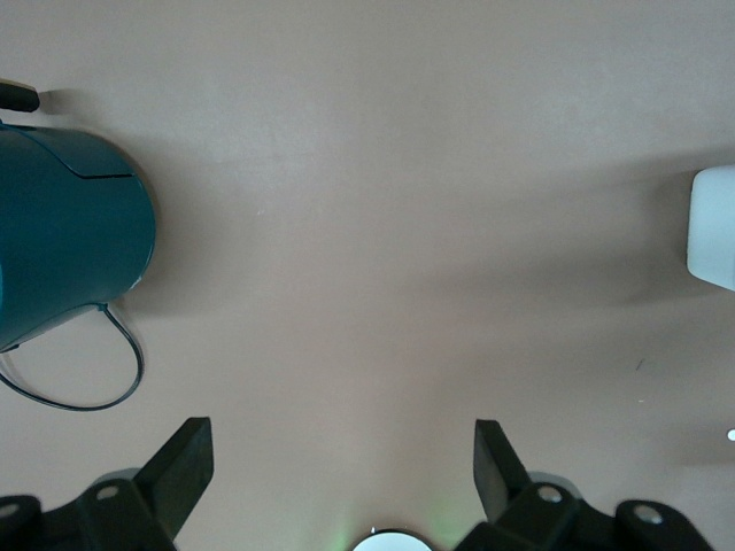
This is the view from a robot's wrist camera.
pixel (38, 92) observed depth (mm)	558
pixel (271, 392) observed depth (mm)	654
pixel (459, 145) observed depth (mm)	561
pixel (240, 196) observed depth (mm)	585
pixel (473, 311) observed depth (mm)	615
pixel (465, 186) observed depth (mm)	574
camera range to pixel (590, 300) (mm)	606
